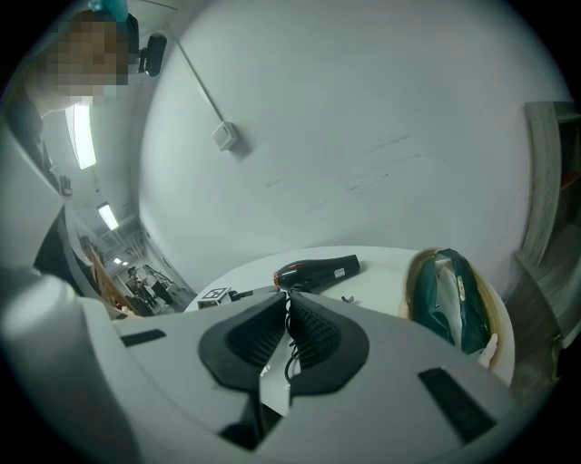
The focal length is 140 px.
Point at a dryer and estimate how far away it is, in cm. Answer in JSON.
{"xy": [318, 271], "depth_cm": 35.1}
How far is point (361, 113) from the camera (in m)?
0.286
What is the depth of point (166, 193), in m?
0.956
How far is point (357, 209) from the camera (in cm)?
43.2
